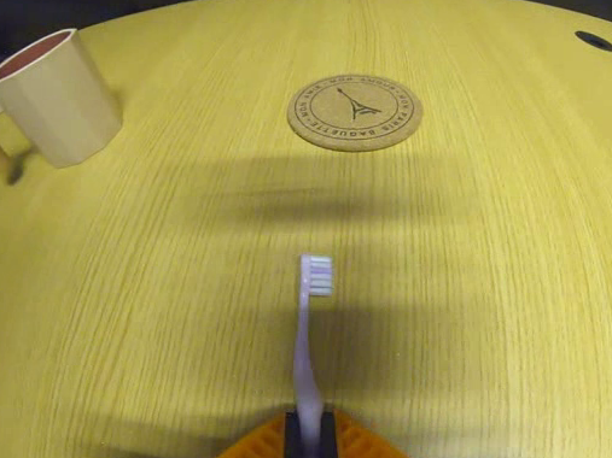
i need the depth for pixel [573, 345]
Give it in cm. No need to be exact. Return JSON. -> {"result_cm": 15}
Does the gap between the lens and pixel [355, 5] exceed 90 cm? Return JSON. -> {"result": false}
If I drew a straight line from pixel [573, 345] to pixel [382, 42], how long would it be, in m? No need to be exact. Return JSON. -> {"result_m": 0.31}
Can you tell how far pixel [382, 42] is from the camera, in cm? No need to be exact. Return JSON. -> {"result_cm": 32}
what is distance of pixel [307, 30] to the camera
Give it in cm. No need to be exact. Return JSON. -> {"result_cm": 34}
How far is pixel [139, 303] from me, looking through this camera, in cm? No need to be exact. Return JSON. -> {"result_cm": 19}
